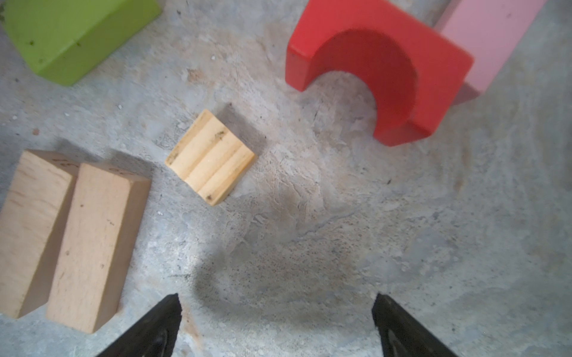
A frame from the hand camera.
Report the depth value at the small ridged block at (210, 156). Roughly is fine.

9 cm.

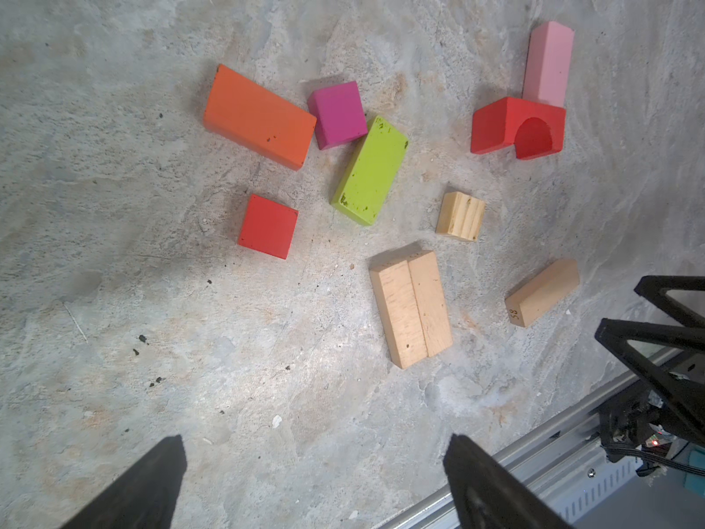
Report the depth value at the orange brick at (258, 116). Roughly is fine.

17 cm.

